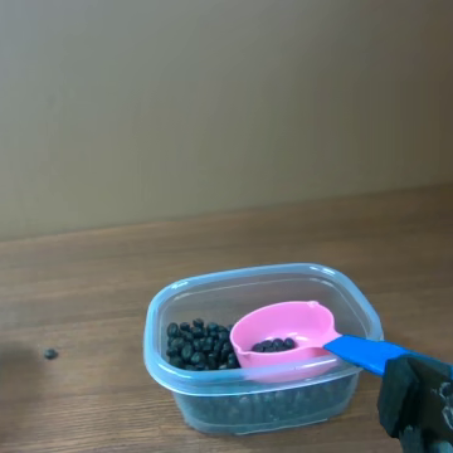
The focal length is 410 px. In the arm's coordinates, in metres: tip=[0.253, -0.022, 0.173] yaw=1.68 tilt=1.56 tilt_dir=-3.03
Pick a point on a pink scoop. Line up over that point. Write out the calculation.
Pink scoop: at (297, 320)
Spot straight below the gripper: below the image
Offset right in the image ≈ 0.065 m
Offset up in the image ≈ 0.186 m
Image right, in the arm's axes = (cos(yaw), sin(yaw)) = (cos(1.68), sin(1.68)) = (-0.109, 0.994)
Image up, in the arm's axes = (-sin(yaw), cos(yaw)) = (-0.994, -0.109)
Move = offset right * image right + offset up * image up = 0.065 * (-0.109, 0.994) + 0.186 * (-0.994, -0.109) = (-0.192, 0.044) m
New position = tip + move = (0.253, -0.022) + (-0.192, 0.044) = (0.061, 0.022) m
Distance to move = sqrt((-0.192)^2 + 0.044^2) = 0.197 m
Lined up already (within 0.02 m)? 0.197 >= 0.02, so no
